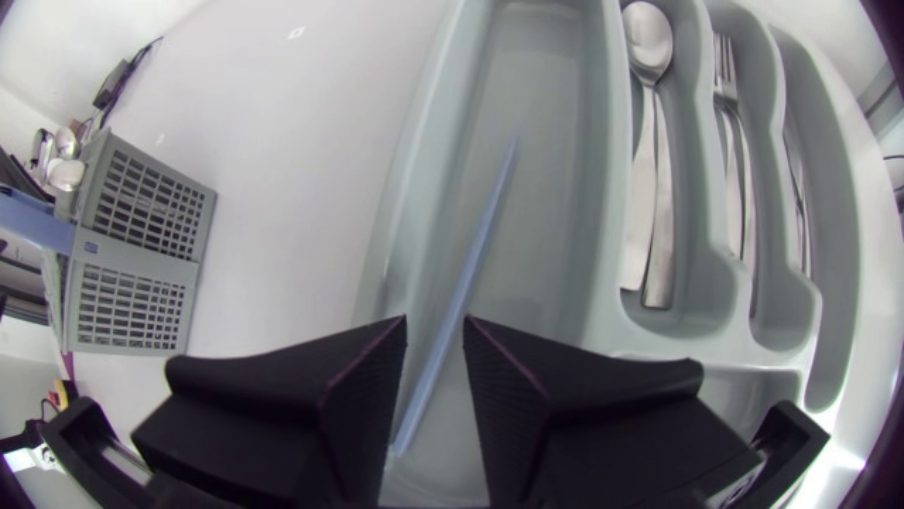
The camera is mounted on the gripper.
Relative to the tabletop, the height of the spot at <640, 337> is 4.7 centimeters.
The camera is 15.8 centimeters above the tabletop.
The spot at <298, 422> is 12.0 centimeters above the tabletop.
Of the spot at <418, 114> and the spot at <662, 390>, the spot at <418, 114> is lower.
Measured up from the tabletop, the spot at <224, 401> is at 12.5 centimeters.
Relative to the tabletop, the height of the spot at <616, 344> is 4.7 centimeters.
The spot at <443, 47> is 5.5 centimeters above the tabletop.
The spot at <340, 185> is 0.0 centimeters above the tabletop.
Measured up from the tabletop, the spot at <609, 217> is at 5.0 centimeters.
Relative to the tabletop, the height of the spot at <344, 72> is 0.0 centimeters.
